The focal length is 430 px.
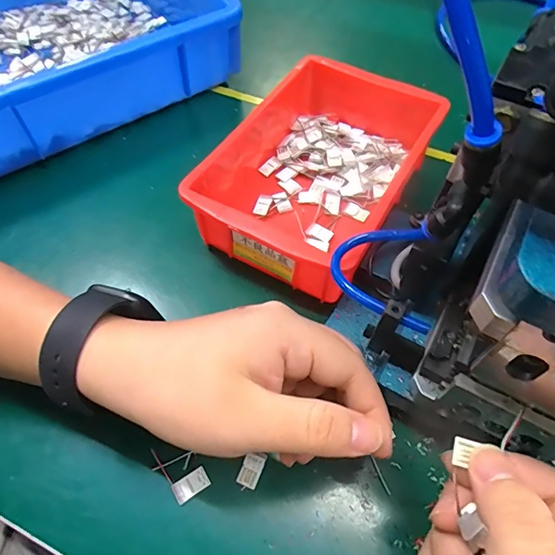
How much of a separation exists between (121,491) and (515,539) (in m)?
0.204

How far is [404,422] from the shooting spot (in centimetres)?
27.4

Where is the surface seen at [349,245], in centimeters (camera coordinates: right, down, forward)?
(4.3, -1.9, 25.5)

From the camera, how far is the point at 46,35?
47.2 cm

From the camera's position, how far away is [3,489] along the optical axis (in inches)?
9.79

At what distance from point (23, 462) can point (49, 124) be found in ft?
0.862

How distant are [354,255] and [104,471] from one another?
0.199 m

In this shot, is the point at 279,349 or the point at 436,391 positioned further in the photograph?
the point at 436,391

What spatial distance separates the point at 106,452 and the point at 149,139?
28.0 centimetres

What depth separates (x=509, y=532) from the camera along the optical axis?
15.1cm

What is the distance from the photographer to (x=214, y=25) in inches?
15.30

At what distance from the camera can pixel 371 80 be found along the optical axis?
0.380 meters

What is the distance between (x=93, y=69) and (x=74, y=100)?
0.031m

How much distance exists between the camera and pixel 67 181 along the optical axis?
0.380 metres

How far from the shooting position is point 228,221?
28.1cm

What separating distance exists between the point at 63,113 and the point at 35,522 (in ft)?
0.985

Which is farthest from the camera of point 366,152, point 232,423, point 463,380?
point 366,152

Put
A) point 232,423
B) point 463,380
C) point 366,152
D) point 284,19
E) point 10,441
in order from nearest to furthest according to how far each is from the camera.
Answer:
1. point 232,423
2. point 463,380
3. point 10,441
4. point 366,152
5. point 284,19

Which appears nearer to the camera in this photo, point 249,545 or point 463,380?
point 463,380

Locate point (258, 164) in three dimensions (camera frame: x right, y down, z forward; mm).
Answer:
(-16, -100, 379)

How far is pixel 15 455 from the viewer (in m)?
0.257

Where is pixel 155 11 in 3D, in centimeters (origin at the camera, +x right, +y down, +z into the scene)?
(-15.2, -33.2, 53.6)

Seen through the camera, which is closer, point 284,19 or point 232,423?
point 232,423
